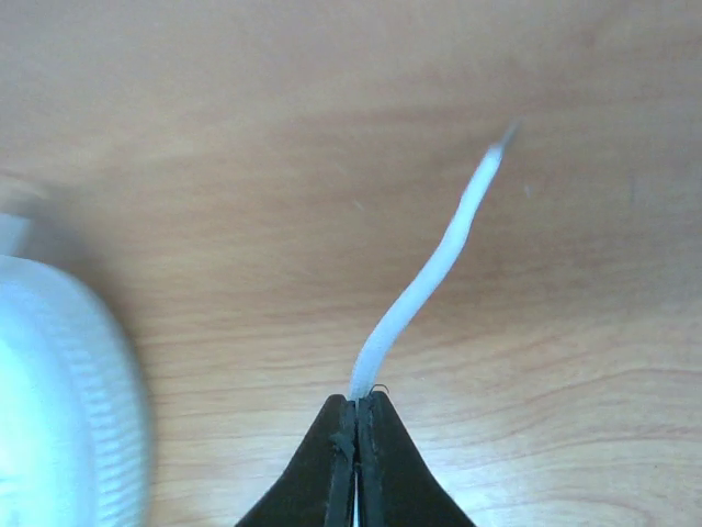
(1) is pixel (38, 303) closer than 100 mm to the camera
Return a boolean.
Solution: false
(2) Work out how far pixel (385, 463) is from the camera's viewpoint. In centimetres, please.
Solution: 6.1 cm, roughly.
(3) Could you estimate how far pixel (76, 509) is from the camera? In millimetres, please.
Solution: 141 mm, roughly.
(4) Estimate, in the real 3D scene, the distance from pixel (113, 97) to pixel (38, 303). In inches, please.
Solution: approx 3.5 in
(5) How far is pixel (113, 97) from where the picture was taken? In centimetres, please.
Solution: Depth: 17.9 cm.
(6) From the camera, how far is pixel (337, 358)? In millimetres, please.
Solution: 160 mm, roughly.
